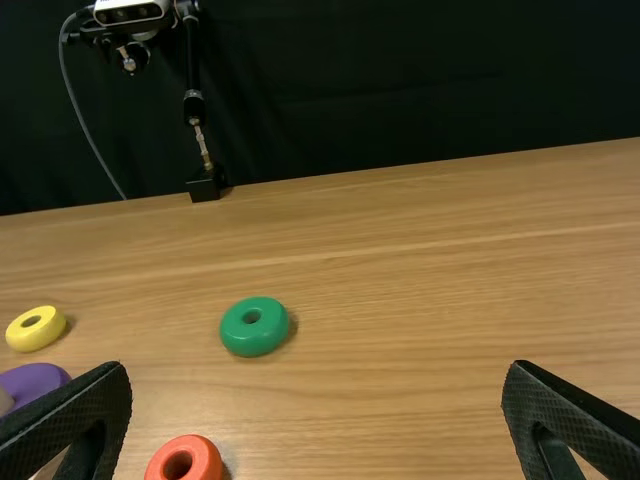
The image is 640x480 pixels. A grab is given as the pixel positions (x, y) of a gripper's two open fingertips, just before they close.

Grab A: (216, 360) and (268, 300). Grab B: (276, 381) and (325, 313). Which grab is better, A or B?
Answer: A

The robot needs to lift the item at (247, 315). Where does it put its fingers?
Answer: [[210, 347], [300, 316]]

